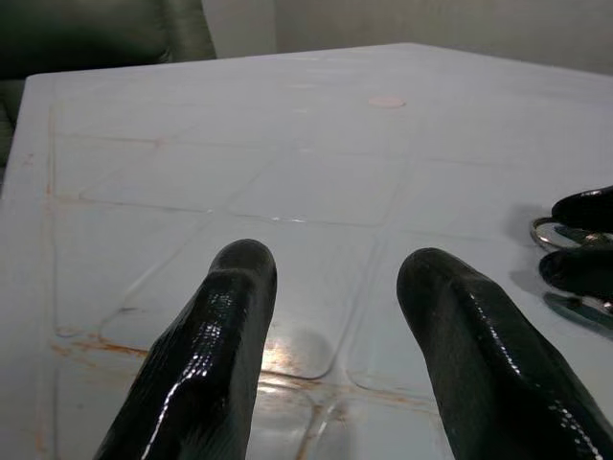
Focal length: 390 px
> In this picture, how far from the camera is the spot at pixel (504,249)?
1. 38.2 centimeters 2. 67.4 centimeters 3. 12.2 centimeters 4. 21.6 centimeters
4
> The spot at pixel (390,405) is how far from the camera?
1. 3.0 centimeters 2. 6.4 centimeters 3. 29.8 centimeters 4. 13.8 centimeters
4
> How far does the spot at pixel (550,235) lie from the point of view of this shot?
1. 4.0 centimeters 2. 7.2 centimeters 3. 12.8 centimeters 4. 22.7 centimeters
4
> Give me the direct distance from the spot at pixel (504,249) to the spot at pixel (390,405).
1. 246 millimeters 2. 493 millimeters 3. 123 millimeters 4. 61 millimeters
3
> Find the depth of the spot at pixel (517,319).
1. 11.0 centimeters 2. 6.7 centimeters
2
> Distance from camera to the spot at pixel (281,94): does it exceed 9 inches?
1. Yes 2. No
1
